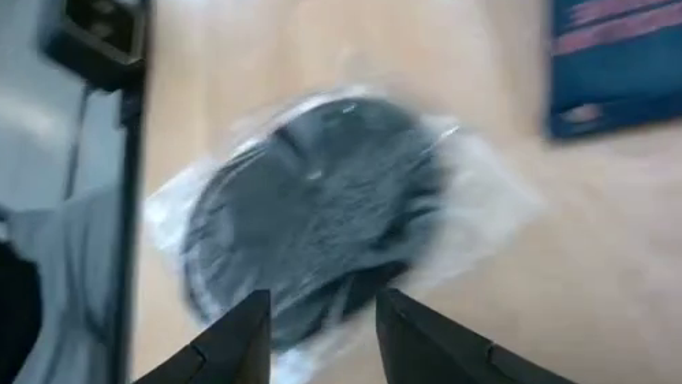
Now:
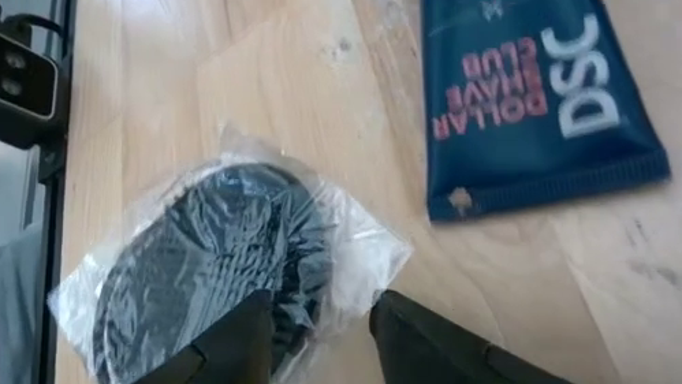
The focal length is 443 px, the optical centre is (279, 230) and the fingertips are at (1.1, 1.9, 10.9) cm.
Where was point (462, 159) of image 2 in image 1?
[589, 73]
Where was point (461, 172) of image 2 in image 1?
[587, 87]
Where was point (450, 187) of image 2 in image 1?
[575, 104]
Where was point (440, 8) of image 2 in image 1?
out of view
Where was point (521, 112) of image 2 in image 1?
[665, 23]
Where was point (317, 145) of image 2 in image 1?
[426, 77]
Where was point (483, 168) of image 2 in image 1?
[614, 82]
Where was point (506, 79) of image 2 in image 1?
out of view
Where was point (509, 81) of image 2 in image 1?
out of view
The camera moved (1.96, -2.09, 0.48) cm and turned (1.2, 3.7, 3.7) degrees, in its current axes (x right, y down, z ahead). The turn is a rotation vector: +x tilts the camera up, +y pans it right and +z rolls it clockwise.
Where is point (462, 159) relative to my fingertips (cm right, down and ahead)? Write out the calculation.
Same point in image 1: (589, 73)
Lens distortion: small
With the camera's turn undone = (589, 73) rotated by (-1.2, -3.7, -3.7) degrees = (536, 72)
Disparity in y = 72 - 159 = -87 px
Pixels from centre = 72 - 230 = -158 px
Depth = (focal length · move down - pixels from centre · move ahead) / disparity = (443 · (-2.09) - (-158) · 0.48) / (-87) = (-925.87 - (-75.84)) / (-87) = -850.03 / (-87) = 9.8 cm
Right of the camera = (x - centre x) · depth / focal length = (462 - 279) · 9.8 / 443 = 4.0 cm
Down from the camera = (y - centre y) · depth / focal length = (159 - 230) · 9.8 / 443 = -1.6 cm
From the fingertips = (right, down, depth) - fingertips = (4.0, -1.6, 9.8) - (1.1, 1.9, 10.9) = (2.9, -3.5, -1.1) cm
Between the fingers? no
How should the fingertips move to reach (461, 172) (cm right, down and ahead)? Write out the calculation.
Same point in image 1: (587, 87)
Lens distortion: small
With the camera's turn undone = (587, 87) rotated by (-1.2, -3.7, -3.7) degrees = (536, 85)
Disparity in y = 85 - 172 = -87 px
Pixels from centre = 85 - 230 = -145 px
Depth = (focal length · move down - pixels from centre · move ahead) / disparity = (443 · (-2.09) - (-145) · 0.48) / (-87) = (-925.87 - (-69.6)) / (-87) = -856.27 / (-87) = 9.8 cm
Right of the camera = (x - centre x) · depth / focal length = (461 - 279) · 9.8 / 443 = 4.0 cm
Down from the camera = (y - centre y) · depth / focal length = (172 - 230) · 9.8 / 443 = -1.3 cm
From the fingertips = (right, down, depth) - fingertips = (4.0, -1.3, 9.8) - (1.1, 1.9, 10.9) = (2.9, -3.2, -1.1) cm
Between the fingers? no
